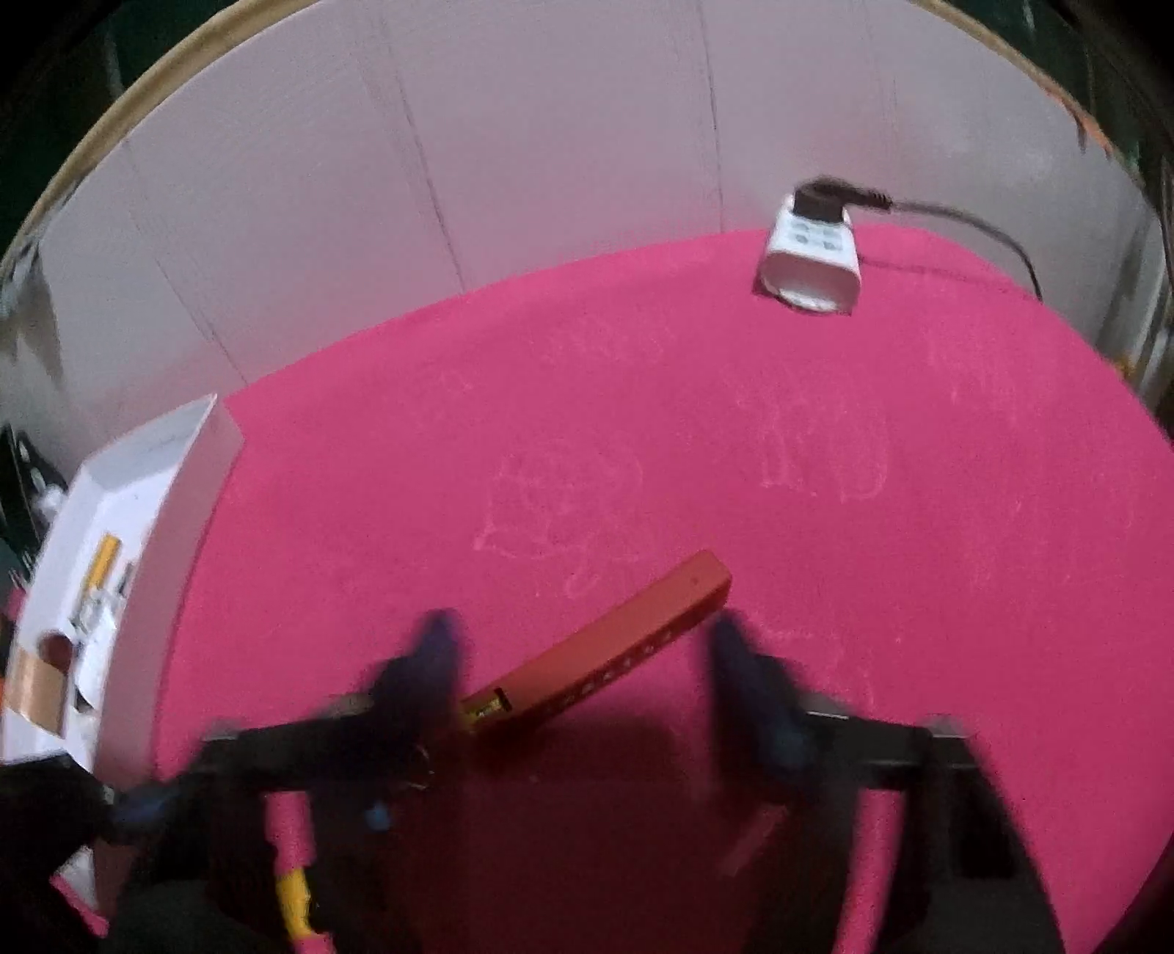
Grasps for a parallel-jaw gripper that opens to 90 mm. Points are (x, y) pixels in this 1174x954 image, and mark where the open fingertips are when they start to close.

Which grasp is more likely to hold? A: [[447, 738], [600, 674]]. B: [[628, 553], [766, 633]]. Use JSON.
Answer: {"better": "B", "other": "finger_hits_object"}

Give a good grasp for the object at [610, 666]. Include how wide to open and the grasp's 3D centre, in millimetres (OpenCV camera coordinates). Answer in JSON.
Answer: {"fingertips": [[571, 613], [638, 709]], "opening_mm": 35, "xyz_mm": [6, 45, 120]}

